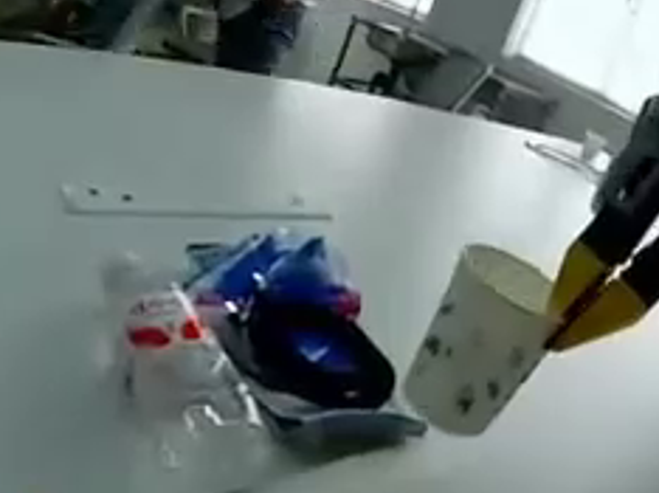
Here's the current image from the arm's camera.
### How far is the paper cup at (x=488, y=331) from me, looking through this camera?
About 10.4 inches.

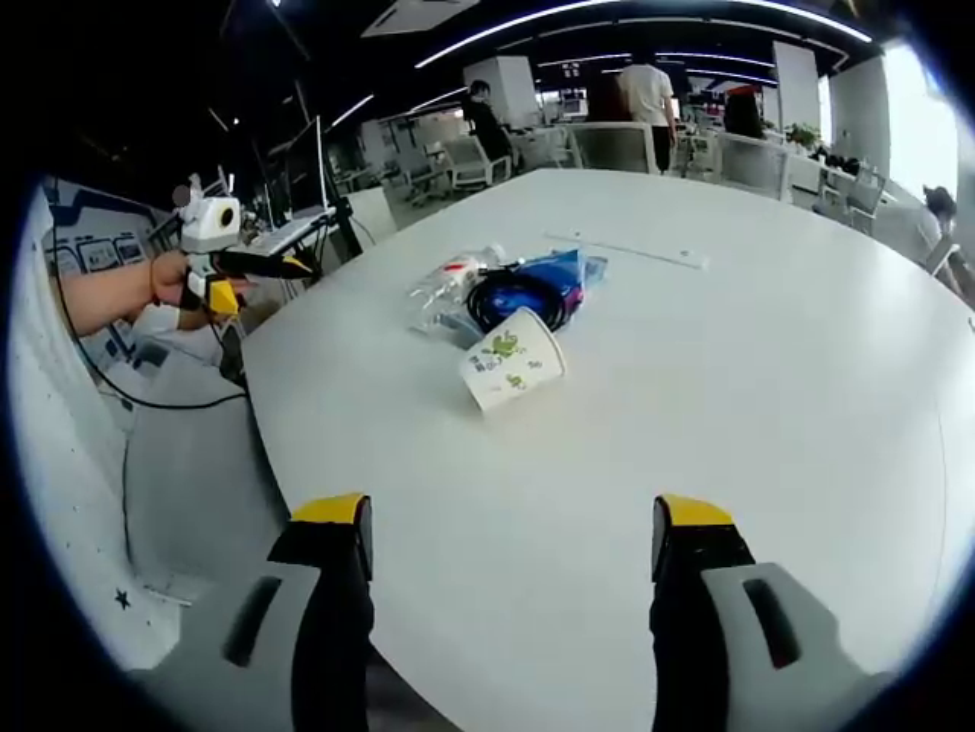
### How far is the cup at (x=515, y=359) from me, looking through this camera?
About 10.3 inches.

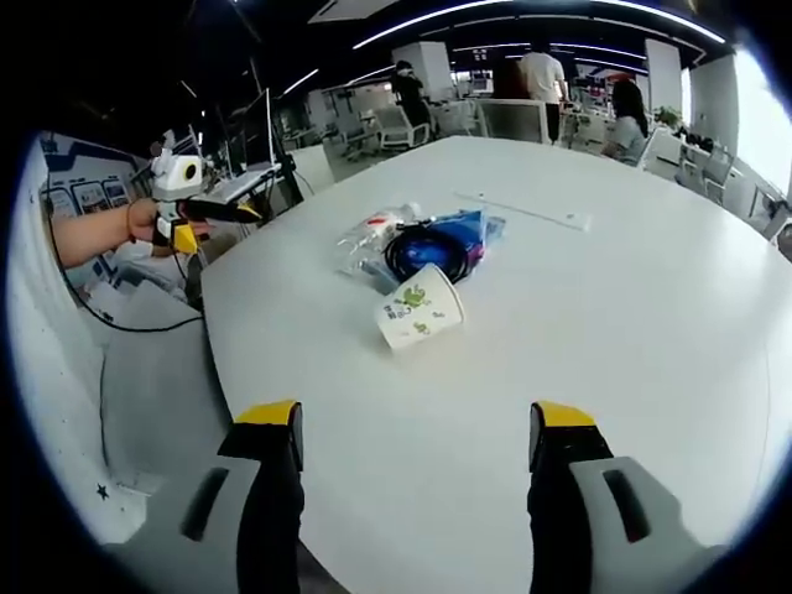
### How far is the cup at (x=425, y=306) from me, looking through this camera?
About 9.9 inches.

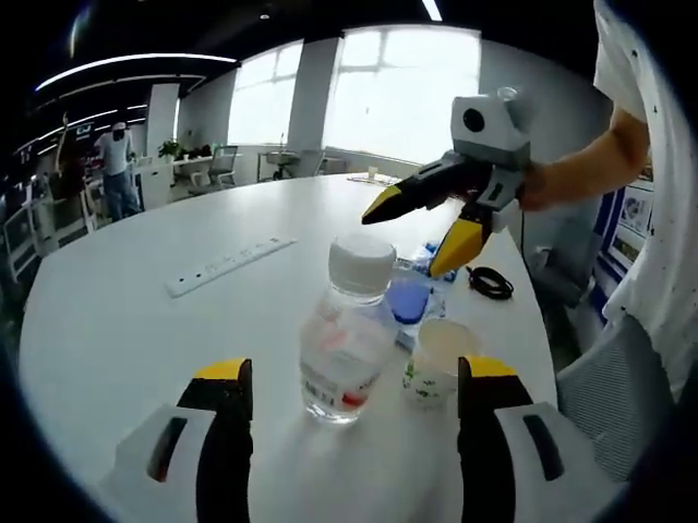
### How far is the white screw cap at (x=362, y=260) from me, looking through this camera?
About 3.9 inches.

